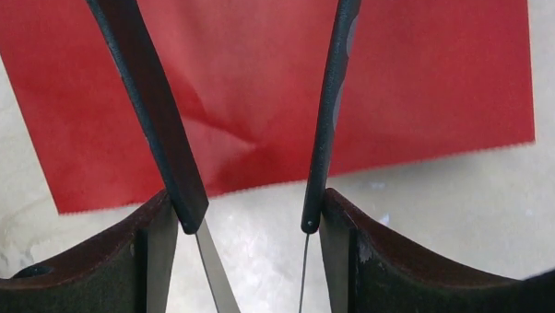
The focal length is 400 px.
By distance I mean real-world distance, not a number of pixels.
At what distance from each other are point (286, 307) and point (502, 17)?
0.645 ft

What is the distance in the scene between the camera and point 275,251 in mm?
249

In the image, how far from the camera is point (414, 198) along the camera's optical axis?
23.9 cm

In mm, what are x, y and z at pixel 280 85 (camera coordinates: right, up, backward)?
(1, 33, -186)

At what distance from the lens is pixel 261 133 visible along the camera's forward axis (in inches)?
7.54

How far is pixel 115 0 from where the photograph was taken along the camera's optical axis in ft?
0.322

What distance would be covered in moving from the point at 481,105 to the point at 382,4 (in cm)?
6.2

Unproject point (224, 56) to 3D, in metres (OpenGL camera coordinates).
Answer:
(-0.025, 0.047, -0.184)

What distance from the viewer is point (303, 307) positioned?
0.834 feet

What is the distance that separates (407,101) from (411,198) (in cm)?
7.7

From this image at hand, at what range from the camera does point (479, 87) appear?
0.177 meters

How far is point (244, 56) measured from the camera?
0.184 metres

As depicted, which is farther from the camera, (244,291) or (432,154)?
(244,291)

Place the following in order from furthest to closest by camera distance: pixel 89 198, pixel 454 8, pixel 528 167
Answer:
pixel 528 167, pixel 89 198, pixel 454 8

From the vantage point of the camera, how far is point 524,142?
180mm

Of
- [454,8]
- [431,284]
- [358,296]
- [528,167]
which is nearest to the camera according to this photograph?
[431,284]

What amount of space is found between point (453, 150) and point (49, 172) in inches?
7.73

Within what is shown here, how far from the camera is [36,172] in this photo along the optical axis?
245 mm

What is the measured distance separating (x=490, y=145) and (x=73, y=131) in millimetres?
196

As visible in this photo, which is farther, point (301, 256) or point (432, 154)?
point (301, 256)

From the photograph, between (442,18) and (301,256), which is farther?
(301,256)

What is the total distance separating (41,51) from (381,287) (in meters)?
0.182

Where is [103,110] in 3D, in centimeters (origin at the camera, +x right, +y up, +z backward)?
(-8.4, 2.2, -18.6)
